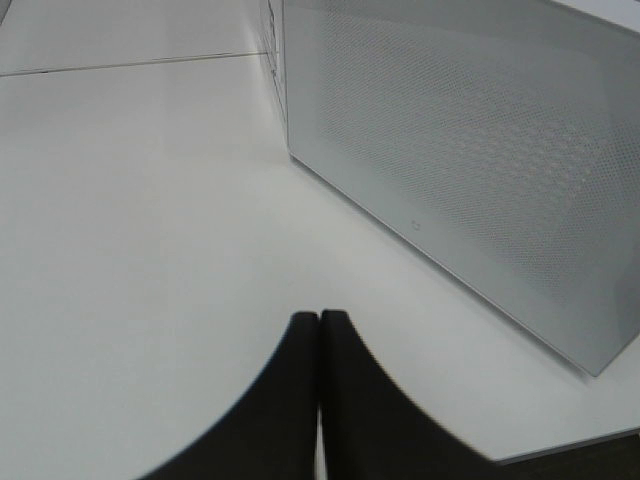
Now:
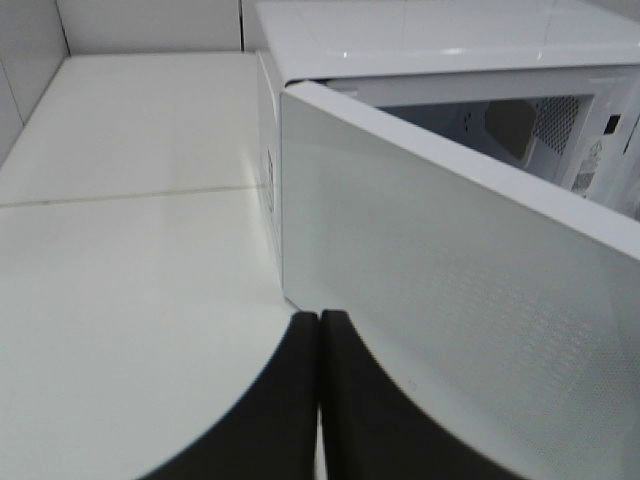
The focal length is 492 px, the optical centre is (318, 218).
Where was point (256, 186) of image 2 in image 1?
[258, 51]
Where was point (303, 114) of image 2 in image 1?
out of view
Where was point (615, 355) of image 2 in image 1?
[621, 158]
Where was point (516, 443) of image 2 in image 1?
[515, 268]
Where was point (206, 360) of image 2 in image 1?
[215, 212]
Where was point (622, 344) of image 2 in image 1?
[630, 144]
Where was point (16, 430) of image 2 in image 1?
[37, 272]
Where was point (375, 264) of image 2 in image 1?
[381, 102]
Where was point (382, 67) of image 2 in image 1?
out of view
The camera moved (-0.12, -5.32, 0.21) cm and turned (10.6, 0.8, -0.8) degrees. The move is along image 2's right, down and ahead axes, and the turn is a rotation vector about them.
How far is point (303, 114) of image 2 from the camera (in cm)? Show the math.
Same point in image 1: out of view, so can't triangulate
Estimated depth ≈ 38.0 cm
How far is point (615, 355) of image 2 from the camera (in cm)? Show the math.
Same point in image 1: (621, 158)
Lens distortion: small
Corrected for the turn = (621, 158) rotated by (-10.6, -0.8, 0.8) degrees = (610, 254)
Shift in y = 254 - 355 = -101 px
Pixels from centre = 254 - 218 = 36 px
Depth = (focal length × move down - pixels from centre × move ahead) / shift = (492 × (-5.32) - 36 × 0.21) / (-101) = (-2617.44 - 7.56) / (-101) = -2625 / (-101) = 26.0 cm
